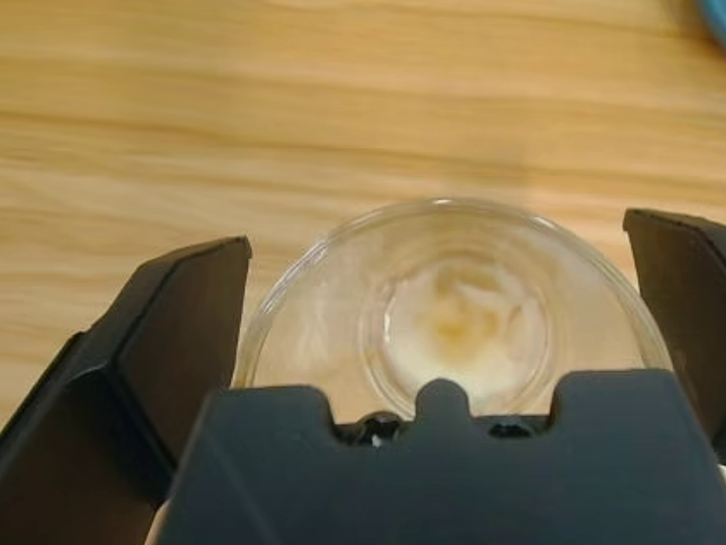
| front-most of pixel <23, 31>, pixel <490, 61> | Pixel <490, 61> |
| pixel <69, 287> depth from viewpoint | 196 mm |
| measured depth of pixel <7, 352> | 205 mm |
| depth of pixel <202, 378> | 105 mm |
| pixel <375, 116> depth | 163 mm |
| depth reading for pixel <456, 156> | 158 mm |
